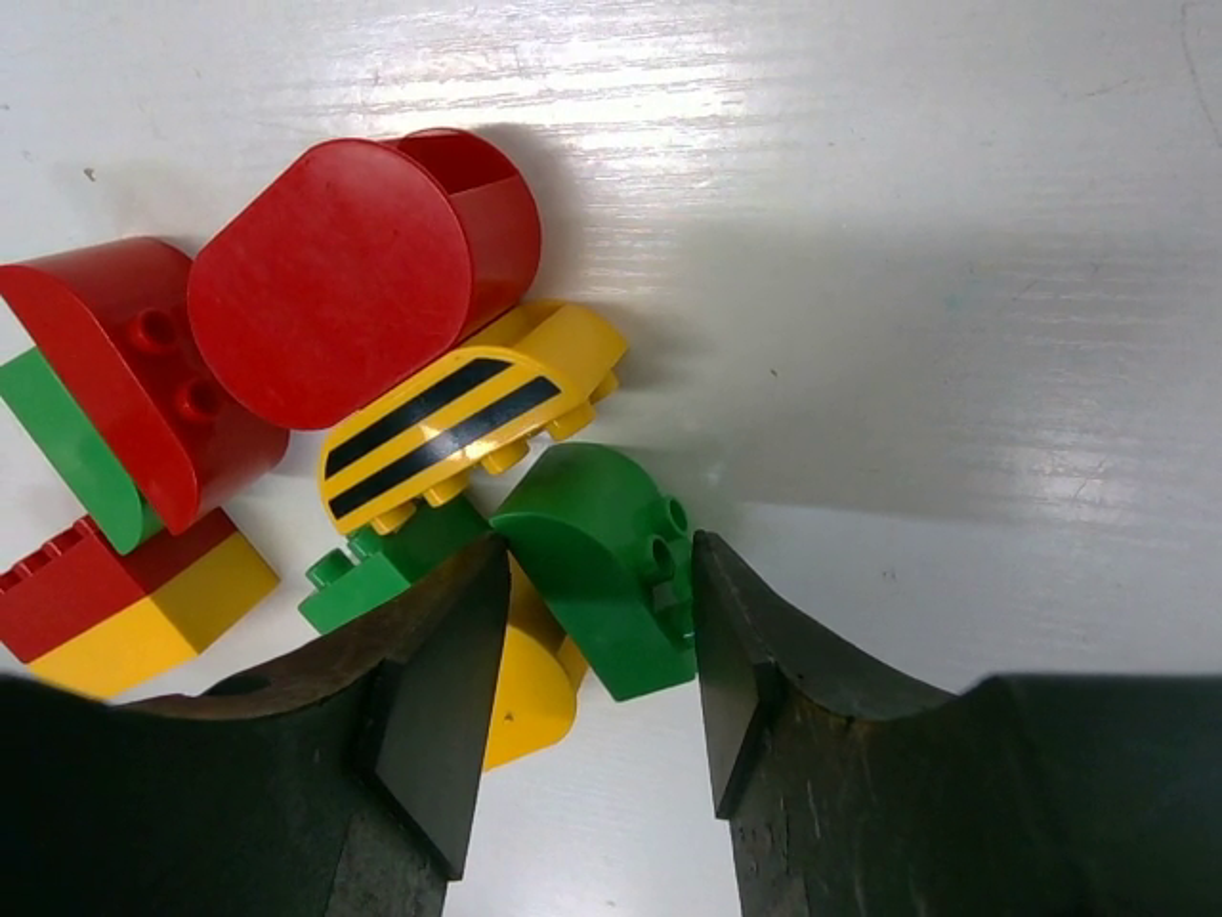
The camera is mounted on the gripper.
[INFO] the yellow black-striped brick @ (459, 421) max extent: 2.7 inches
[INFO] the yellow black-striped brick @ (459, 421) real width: 0.9 inches
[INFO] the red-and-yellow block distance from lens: 7.2 inches
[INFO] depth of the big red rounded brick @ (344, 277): 5.0 inches
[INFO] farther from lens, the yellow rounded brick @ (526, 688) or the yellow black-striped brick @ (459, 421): the yellow rounded brick
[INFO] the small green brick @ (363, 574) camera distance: 6.2 inches
